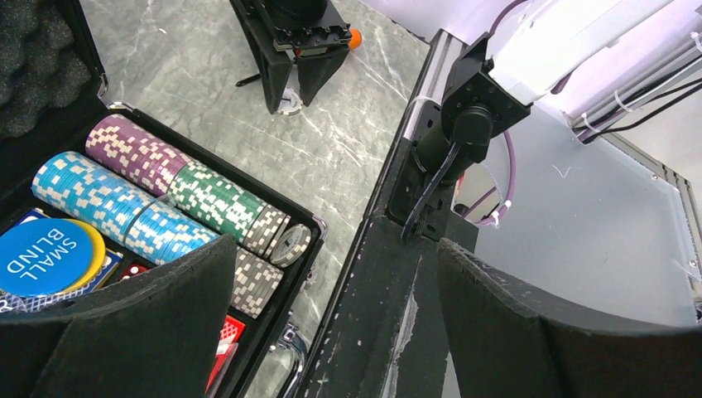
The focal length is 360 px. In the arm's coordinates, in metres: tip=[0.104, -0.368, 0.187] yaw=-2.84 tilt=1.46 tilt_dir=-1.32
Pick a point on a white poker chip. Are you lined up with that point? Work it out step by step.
White poker chip: at (295, 238)
Going straight down, the gripper lands at: (271, 316)
Gap right in the image ≈ 0.012 m
Gap up in the image ≈ 0.064 m
Image right, in the arm's axes = (cos(yaw), sin(yaw)) = (cos(-2.84), sin(-2.84)) = (-0.955, -0.297)
Image up, in the arm's axes = (-sin(yaw), cos(yaw)) = (0.297, -0.955)
Move = gap right × image right + gap up × image up = 0.012 × (-0.955, -0.297) + 0.064 × (0.297, -0.955) = (0.008, -0.065) m
New position = tip + move = (0.104, -0.368) + (0.008, -0.065) = (0.112, -0.433) m
Length of the move = √(0.008² + (-0.065)²) = 0.065 m
Lined up (within 0.02 m)? 0.065 ≥ 0.02, so no
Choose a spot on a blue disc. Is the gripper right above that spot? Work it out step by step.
Blue disc: at (47, 245)
Going straight down, the gripper lands at: (271, 316)
Gap right in the image ≈ -0.145 m
Gap up in the image ≈ 0.029 m
Image right, in the arm's axes = (cos(yaw), sin(yaw)) = (cos(-2.84), sin(-2.84)) = (-0.955, -0.297)
Image up, in the arm's axes = (-sin(yaw), cos(yaw)) = (0.297, -0.955)
Move = gap right × image right + gap up × image up = -0.145 × (-0.955, -0.297) + 0.029 × (0.297, -0.955) = (0.147, 0.015) m
New position = tip + move = (0.104, -0.368) + (0.147, 0.015) = (0.251, -0.353) m
Length of the move = √(0.147² + 0.015²) = 0.148 m
Lined up (within 0.02 m)? 0.148 ≥ 0.02, so no
